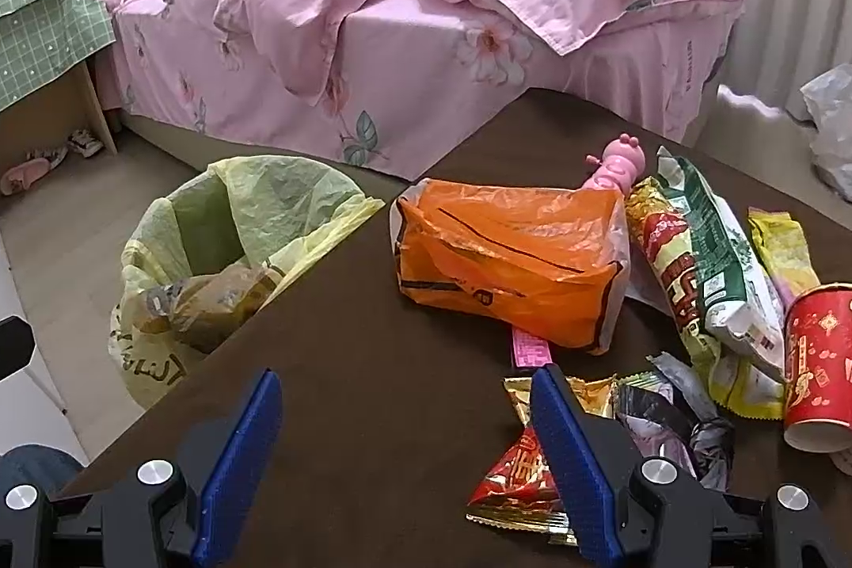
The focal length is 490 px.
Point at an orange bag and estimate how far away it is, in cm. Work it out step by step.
Location: (508, 260)
Endpoints: (396, 259), (629, 273)
Span in pixels = √((629 - 396)² + (273 - 259)²) = 233 px
Actual span ≈ 13.6 cm
Depth = focal length × actual span / span in pixels = 490 × 13.6 / 233 = 28.6 cm
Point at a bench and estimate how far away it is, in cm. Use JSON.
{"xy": [374, 513], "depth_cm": 20.7}
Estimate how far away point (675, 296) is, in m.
0.24
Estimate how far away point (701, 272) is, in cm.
23.5
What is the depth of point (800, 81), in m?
1.47
